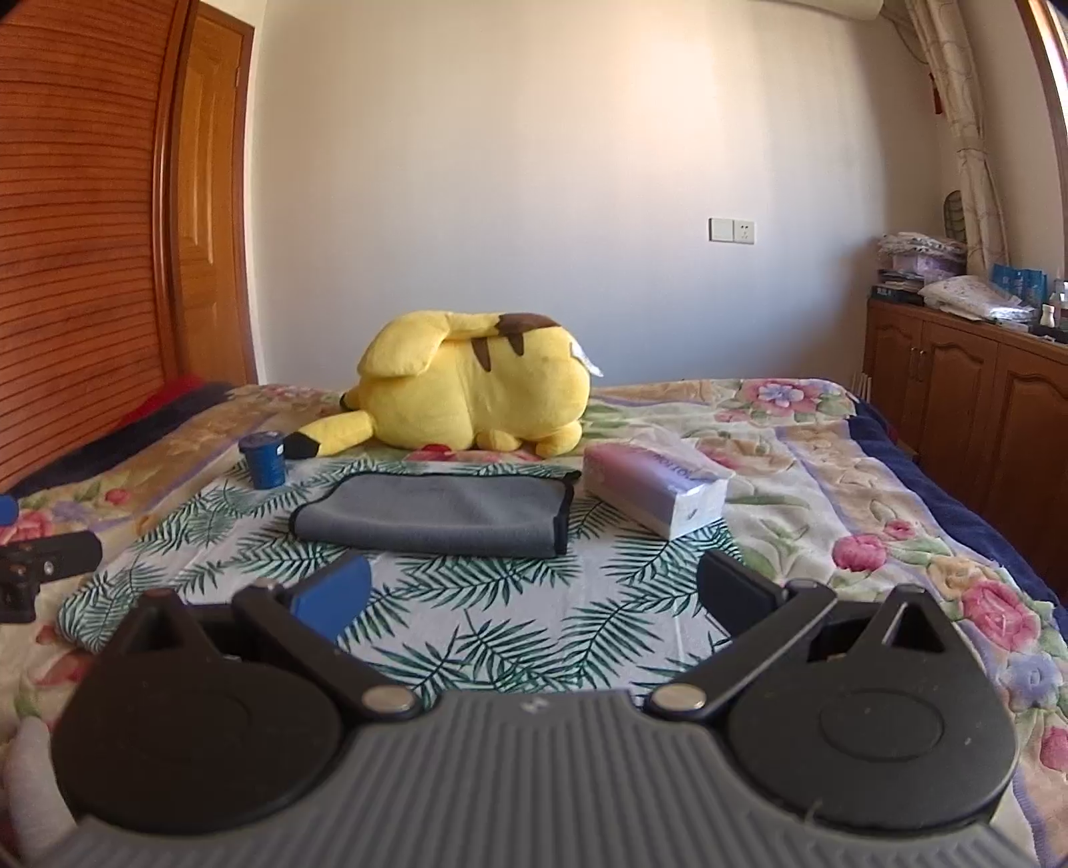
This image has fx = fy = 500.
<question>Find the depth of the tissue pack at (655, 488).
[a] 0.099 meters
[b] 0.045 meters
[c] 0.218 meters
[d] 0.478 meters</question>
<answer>[d]</answer>
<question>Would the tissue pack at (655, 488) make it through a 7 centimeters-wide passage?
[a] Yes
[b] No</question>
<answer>[b]</answer>
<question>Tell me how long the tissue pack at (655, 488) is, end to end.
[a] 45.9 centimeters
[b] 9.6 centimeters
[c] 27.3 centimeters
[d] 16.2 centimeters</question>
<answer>[d]</answer>
